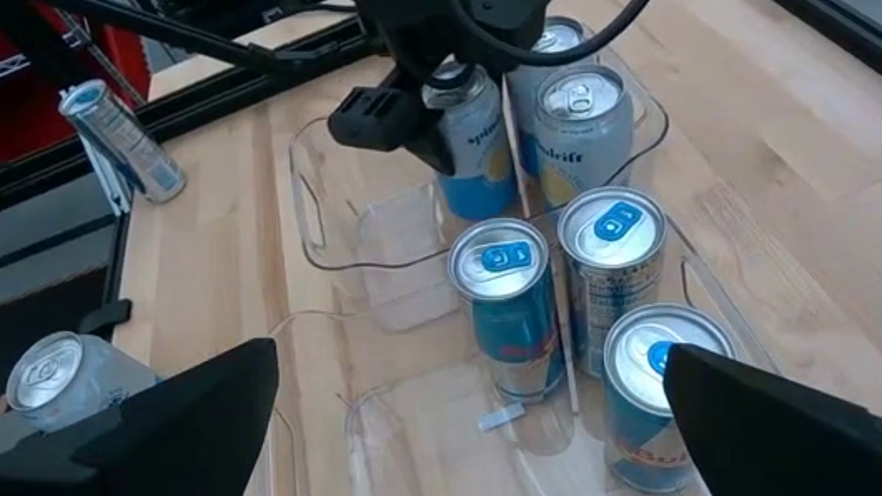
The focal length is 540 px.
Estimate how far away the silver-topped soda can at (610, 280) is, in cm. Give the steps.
True span ≈ 4.5 cm
Endpoints: (568, 286), (659, 275)
Span in pixels = √((659 - 568)² + (286 - 275)²) = 92 px
Depth = focal length × true span / span in pixels = 540 × 4.5 / 92 = 26.4 cm
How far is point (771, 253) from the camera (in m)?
0.383
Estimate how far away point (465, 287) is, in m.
0.274
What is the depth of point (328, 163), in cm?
58.0
